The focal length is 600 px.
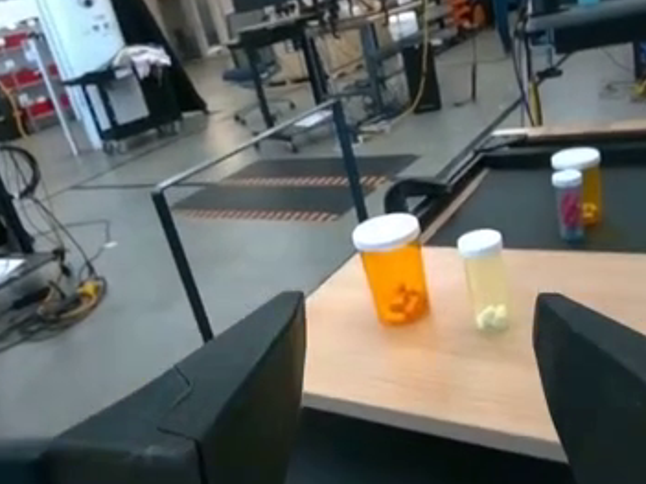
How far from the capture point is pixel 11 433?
174.1 centimetres

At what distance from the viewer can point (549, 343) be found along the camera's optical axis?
96 mm

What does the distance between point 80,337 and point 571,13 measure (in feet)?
6.173

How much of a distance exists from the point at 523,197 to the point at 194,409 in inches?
23.63

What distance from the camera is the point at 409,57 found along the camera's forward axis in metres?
3.458

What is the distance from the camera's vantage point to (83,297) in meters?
2.394

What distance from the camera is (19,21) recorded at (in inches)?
146.04

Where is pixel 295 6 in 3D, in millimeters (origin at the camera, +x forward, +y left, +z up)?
(3382, 154, 1356)

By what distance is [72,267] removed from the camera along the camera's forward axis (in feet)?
8.837

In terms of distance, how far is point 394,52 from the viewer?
343.5 centimetres

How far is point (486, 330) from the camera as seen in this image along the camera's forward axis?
36.9 centimetres

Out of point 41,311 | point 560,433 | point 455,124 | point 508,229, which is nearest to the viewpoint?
point 560,433

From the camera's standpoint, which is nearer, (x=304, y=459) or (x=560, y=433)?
(x=560, y=433)

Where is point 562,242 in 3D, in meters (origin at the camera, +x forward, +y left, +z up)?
(0.517, -0.214, 0.000)

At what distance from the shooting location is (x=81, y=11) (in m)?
3.406

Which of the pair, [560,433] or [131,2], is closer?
[560,433]

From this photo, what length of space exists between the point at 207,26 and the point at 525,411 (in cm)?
453.6

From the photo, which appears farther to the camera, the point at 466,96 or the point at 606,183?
the point at 466,96

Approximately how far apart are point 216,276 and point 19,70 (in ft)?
8.127

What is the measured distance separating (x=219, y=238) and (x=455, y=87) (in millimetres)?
1928

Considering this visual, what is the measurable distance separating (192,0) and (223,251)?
8.604 ft

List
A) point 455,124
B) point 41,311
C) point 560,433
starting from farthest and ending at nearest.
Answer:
point 455,124 → point 41,311 → point 560,433

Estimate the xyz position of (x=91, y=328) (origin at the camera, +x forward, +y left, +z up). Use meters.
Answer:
(2.196, 0.818, -0.305)
